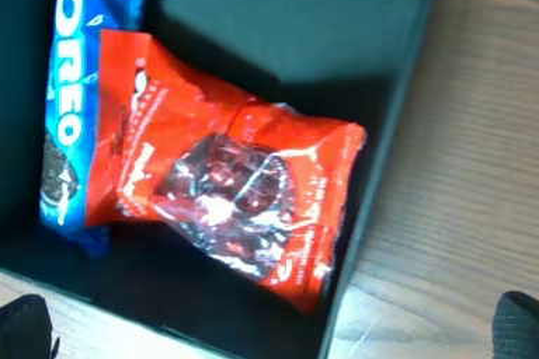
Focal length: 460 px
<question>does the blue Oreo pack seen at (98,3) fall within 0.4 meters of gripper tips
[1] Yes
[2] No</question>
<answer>[1] Yes</answer>
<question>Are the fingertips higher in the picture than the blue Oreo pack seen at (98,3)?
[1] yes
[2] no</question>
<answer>[2] no</answer>
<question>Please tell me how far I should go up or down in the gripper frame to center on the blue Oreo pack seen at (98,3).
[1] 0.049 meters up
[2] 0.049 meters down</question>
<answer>[1] 0.049 meters up</answer>
